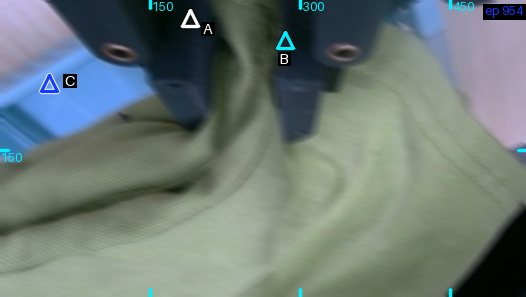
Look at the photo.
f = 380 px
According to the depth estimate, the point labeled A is 77 millimeters from the camera.
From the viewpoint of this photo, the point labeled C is 259 millimeters away.
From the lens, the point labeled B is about 77 millimeters away.
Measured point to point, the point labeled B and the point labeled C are 235 millimeters apart.
